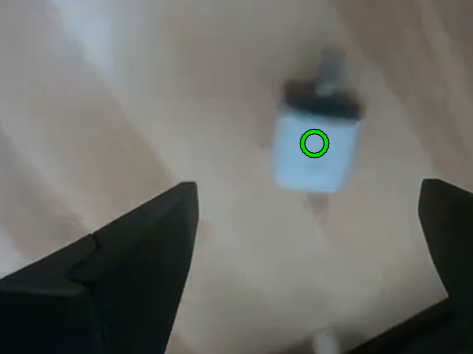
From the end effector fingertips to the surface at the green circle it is forty-two millimetres.
